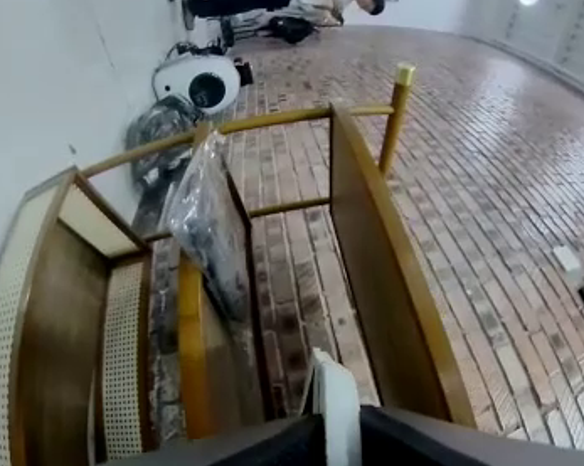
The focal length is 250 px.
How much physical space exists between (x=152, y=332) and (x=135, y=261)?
0.613 ft

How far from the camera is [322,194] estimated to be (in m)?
0.857

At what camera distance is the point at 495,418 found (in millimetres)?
333

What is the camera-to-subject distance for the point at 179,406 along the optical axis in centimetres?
45.5

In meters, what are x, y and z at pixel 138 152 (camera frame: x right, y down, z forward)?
(-0.273, -0.150, 0.438)

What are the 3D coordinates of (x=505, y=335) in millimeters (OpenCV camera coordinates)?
(513, 231, 446)

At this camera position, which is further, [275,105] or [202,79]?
[275,105]

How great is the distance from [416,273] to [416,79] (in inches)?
80.53

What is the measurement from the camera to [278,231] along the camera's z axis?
76.3 cm

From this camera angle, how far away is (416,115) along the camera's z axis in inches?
48.69

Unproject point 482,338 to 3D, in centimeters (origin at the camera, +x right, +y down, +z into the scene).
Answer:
(44.3, 23.6, 45.6)

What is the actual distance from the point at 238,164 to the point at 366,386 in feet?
3.012

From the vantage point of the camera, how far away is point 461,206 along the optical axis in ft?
2.464

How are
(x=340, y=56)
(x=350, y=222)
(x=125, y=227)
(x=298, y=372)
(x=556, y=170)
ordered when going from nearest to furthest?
(x=350, y=222) → (x=298, y=372) → (x=125, y=227) → (x=556, y=170) → (x=340, y=56)

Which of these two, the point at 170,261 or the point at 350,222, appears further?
the point at 170,261

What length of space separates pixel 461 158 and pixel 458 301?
0.710 meters

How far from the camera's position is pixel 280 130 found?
120.5 centimetres

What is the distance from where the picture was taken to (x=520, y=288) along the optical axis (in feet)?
1.701

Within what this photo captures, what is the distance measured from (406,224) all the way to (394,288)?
1.791ft

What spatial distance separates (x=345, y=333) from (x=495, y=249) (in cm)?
53.2

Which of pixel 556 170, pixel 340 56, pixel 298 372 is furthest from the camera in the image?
pixel 340 56

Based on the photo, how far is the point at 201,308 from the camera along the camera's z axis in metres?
0.231

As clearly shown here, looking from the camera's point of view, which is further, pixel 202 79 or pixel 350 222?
pixel 202 79
